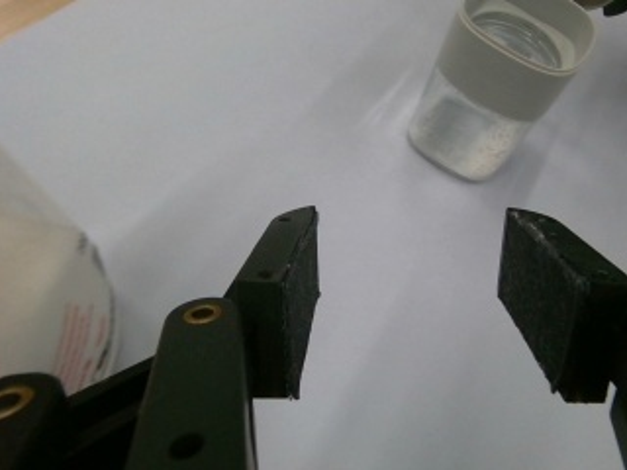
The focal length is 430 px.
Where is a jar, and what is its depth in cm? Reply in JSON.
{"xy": [496, 89], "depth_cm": 22.9}
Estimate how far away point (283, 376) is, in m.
0.078
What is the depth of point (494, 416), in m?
0.235
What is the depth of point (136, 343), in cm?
21.5
